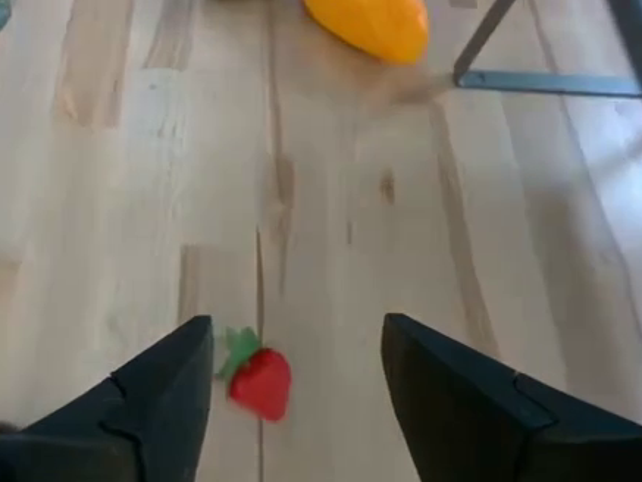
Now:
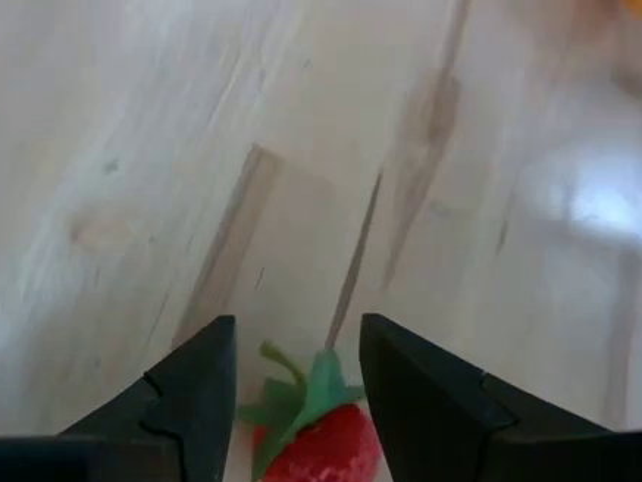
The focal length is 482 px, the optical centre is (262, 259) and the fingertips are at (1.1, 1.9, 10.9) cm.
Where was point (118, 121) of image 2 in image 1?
[114, 263]
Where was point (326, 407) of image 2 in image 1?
[250, 353]
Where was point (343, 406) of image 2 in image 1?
[259, 350]
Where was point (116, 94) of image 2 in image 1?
[108, 253]
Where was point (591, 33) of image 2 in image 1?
[371, 84]
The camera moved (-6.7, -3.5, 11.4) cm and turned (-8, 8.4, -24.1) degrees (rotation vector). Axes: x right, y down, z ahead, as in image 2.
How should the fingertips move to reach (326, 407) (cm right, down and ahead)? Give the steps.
Match in image 1: (250, 353)
Lens distortion: small
Corrected for the turn = (250, 353) rotated by (8, -8.4, 24.1) degrees = (157, 260)
Parallax in x = 157 - 326 = -169 px
Pixels from centre = 157 - 262 = -105 px
Depth = (focal length · move right - pixels from centre · move ahead) / parallax = (482 · (-6.7) - (-105) · 11.4) / (-169) = (-3229.4 - (-1197)) / (-169) = -2032.4 / (-169) = 12.0 cm
Right of the camera = (x - centre x) · depth / focal length = (326 - 262) · 12.0 / 482 = 1.6 cm
Down from the camera = (y - centre y) · depth / focal length = (407 - 259) · 12.0 / 482 = 3.7 cm
From the fingertips = (right, down, depth) - fingertips = (1.6, 3.7, 12.0) - (1.1, 1.9, 10.9) = (0.5, 1.8, 1.1) cm
Between the fingers? no
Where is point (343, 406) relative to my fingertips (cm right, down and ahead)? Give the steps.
Match in image 1: (259, 350)
Lens distortion: small
Corrected for the turn = (259, 350) rotated by (8, -8.4, 24.1) degrees = (167, 261)
Parallax in x = 167 - 343 = -176 px
Pixels from centre = 167 - 262 = -95 px
Depth = (focal length · move right - pixels from centre · move ahead) / parallax = (482 · (-6.7) - (-95) · 11.4) / (-176) = (-3229.4 - (-1083)) / (-176) = -2146.4 / (-176) = 12.2 cm
Right of the camera = (x - centre x) · depth / focal length = (343 - 262) · 12.2 / 482 = 2.1 cm
Down from the camera = (y - centre y) · depth / focal length = (406 - 259) · 12.2 / 482 = 3.7 cm
From the fingertips = (right, down, depth) - fingertips = (2.1, 3.7, 12.2) - (1.1, 1.9, 10.9) = (1.0, 1.8, 1.3) cm
Between the fingers? no
